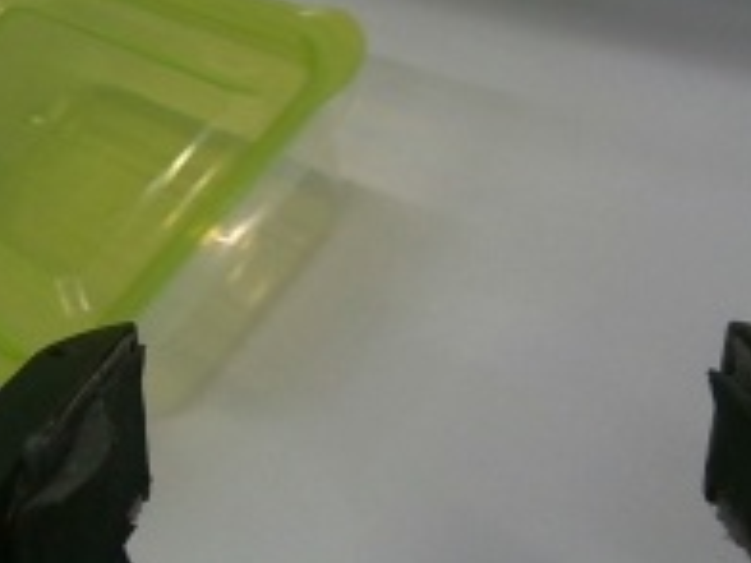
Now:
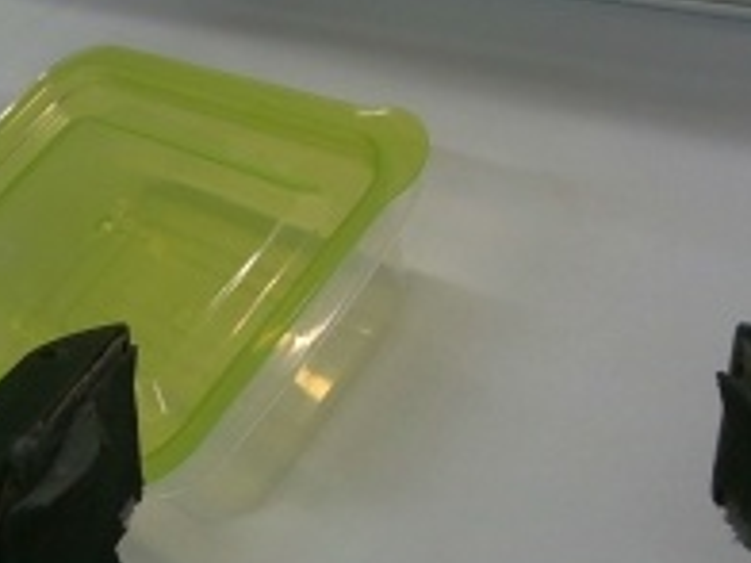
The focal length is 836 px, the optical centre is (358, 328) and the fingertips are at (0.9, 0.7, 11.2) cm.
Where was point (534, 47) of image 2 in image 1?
out of view
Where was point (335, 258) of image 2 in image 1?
[262, 161]
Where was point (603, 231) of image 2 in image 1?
[551, 152]
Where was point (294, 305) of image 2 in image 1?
[219, 207]
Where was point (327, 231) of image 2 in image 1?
[256, 134]
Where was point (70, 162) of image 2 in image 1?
[3, 53]
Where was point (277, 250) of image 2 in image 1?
[206, 151]
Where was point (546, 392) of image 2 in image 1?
[485, 312]
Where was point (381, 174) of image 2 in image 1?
[314, 78]
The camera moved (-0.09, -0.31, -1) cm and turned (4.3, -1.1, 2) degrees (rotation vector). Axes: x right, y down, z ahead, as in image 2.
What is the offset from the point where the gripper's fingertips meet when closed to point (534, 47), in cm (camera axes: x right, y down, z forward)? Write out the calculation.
Same point in image 1: out of view, so can't triangulate
Depth by eye ≈ 27.3 cm
Right of the camera = (x − centre x) × depth / focal length = (534 − 358) × 27.3 / 836 = 5.7 cm
Down from the camera = (y − centre y) × depth / focal length = (47 − 328) × 27.3 / 836 = -9.2 cm
Offset = (right, down, depth) − fingertips = (5.7, -9.2, 27.3) − (0.9, 0.7, 11.2) = (4.8, -9.9, 16.1) cm
Between the fingers? no
